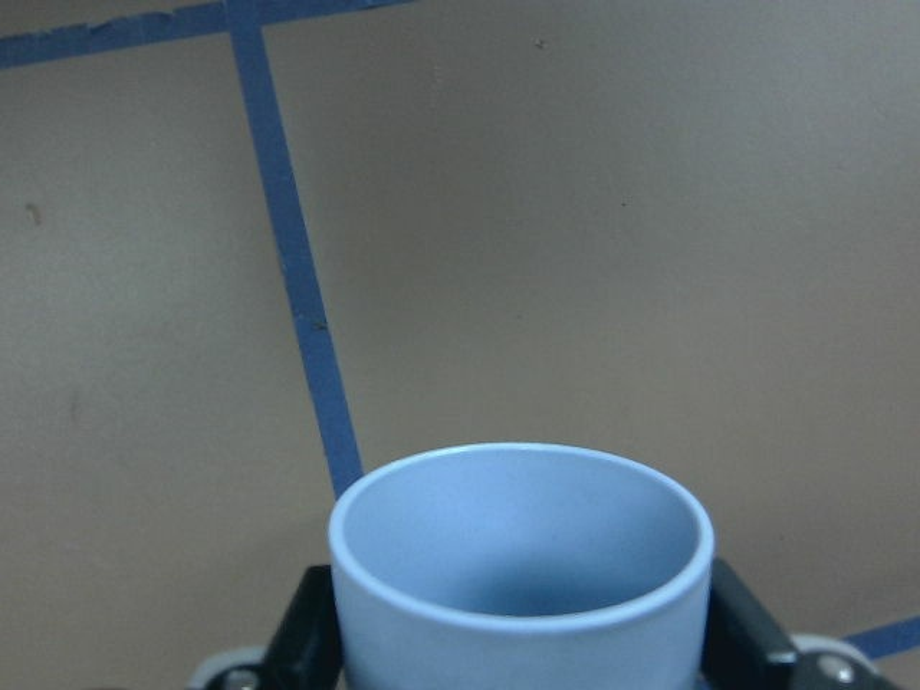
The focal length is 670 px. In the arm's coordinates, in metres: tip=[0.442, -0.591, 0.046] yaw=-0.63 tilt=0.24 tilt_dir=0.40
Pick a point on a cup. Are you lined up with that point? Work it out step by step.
Cup: pixel (499, 567)
Spot straight below the gripper: (512, 587)
Gap right in the picture: about 0.002 m
Gap up in the picture: about -0.001 m
Picture right, in the arm's axes = (cos(yaw), sin(yaw)) = (cos(-0.63), sin(-0.63)) = (0.808, -0.589)
Picture up, in the arm's axes = (-sin(yaw), cos(yaw)) = (0.589, 0.808)
Move = gap right * picture right + gap up * picture up = 0.002 * (0.808, -0.589) + (-0.001) * (0.589, 0.808) = (0.001, -0.002) m
New position = tip + move = (0.442, -0.591) + (0.001, -0.002) = (0.443, -0.593) m
Distance to move = sqrt(0.001^2 + (-0.002)^2) = 0.002 m
Lined up (within 0.02 m)? 0.002 < 0.02, so yes
